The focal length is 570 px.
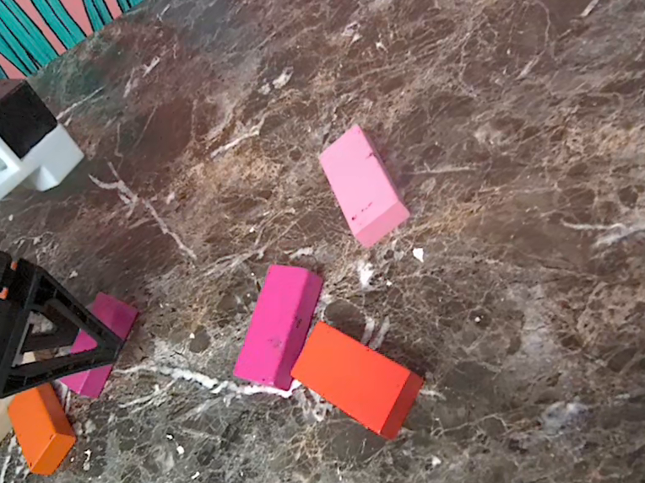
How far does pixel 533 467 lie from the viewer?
20.9cm

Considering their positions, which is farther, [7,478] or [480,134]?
[7,478]

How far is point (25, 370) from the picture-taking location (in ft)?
1.024

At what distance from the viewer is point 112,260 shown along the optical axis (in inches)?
17.02

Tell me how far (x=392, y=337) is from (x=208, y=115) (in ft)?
0.779

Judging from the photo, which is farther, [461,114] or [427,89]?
[427,89]

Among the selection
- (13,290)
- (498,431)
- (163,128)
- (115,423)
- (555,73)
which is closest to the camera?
(498,431)

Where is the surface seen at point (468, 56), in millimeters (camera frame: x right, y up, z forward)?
(82, 92, 319)

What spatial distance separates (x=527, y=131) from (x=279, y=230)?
14.9cm

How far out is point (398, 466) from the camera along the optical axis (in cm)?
24.1

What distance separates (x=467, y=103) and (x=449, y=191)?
49mm

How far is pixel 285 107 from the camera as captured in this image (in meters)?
0.391

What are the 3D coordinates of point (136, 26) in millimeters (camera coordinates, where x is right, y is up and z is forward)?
(-161, 173, 558)

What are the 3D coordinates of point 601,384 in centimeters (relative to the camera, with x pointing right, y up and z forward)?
(11.0, -5.3, 20.8)

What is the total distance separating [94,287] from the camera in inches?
16.97

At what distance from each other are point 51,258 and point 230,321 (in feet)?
0.710

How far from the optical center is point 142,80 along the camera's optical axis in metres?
0.513

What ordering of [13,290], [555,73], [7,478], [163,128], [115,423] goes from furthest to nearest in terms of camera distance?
[163,128] > [7,478] > [115,423] > [13,290] > [555,73]

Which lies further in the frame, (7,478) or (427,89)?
(7,478)

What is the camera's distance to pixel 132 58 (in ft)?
1.757

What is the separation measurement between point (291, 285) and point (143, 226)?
0.169 m

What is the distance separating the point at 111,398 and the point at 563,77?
0.318 meters

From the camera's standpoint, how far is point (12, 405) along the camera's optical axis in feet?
1.313
